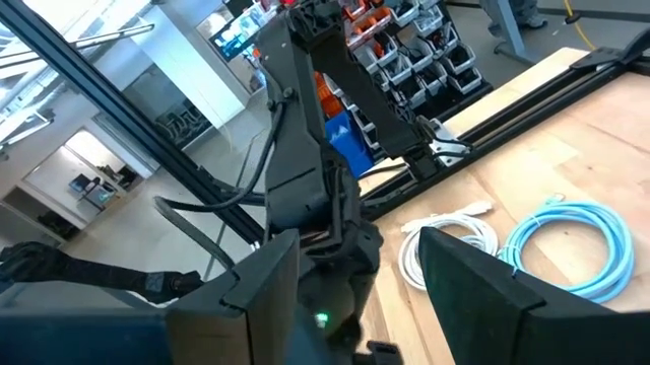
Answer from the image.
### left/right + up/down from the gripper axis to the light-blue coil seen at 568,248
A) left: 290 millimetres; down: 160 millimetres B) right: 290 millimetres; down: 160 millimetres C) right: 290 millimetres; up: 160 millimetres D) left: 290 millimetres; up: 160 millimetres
B

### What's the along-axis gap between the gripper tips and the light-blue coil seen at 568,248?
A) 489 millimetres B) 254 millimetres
B

